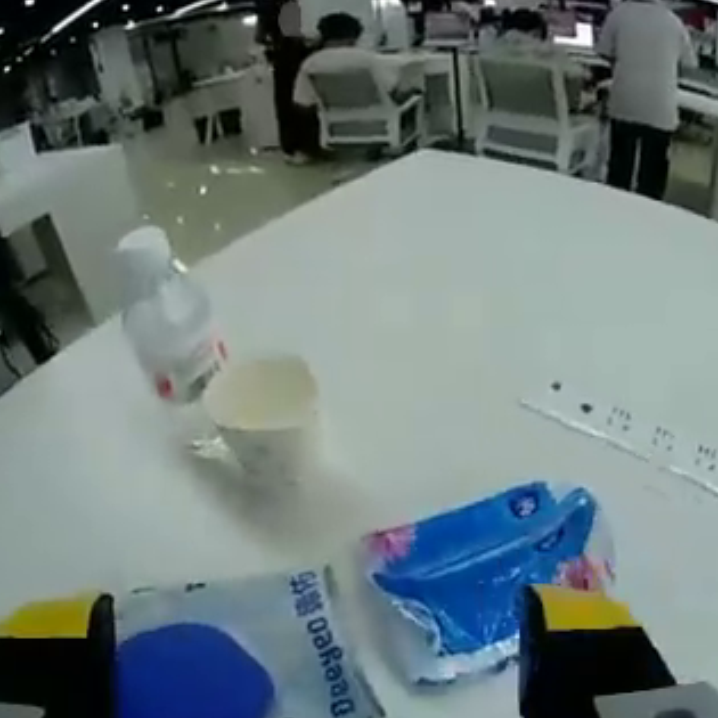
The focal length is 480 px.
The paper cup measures 6 cm across.
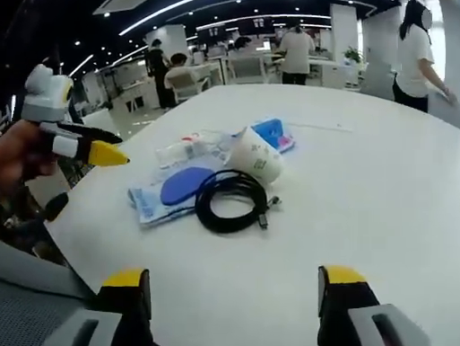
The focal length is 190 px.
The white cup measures 6 cm across.
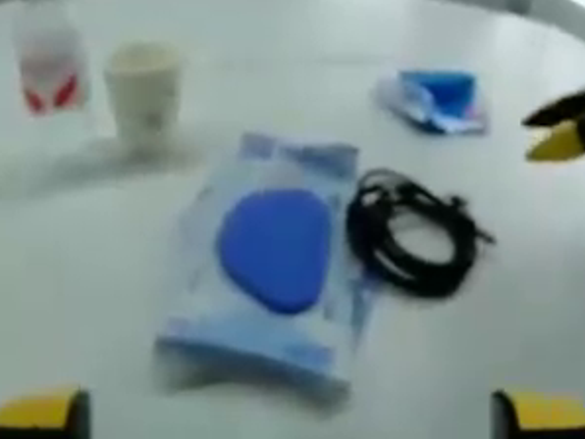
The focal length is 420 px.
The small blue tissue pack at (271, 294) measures 13 cm across.
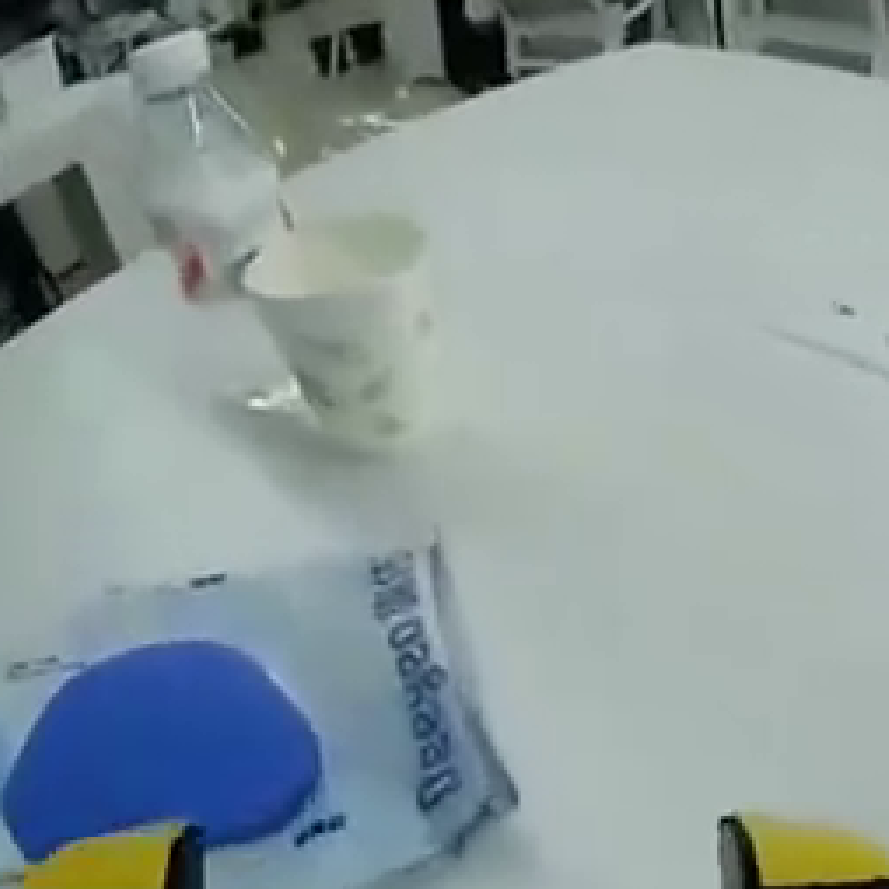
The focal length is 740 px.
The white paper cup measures 6 cm across.
